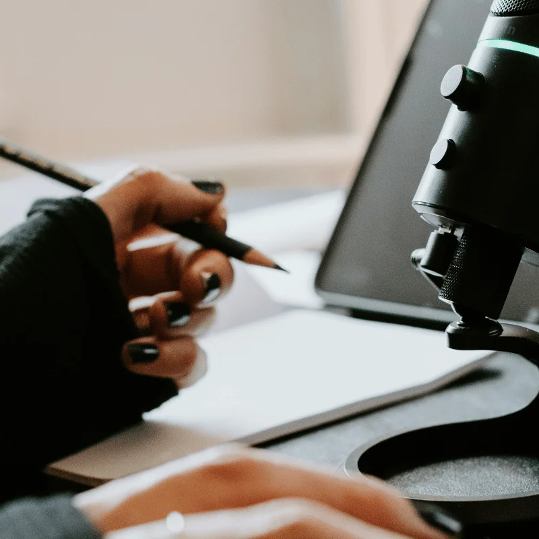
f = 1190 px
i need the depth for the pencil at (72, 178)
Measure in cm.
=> 50.6 cm.
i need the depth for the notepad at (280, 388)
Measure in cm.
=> 46.2 cm.
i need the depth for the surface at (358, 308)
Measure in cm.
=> 53.7 cm.
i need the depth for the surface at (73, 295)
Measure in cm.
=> 44.2 cm.
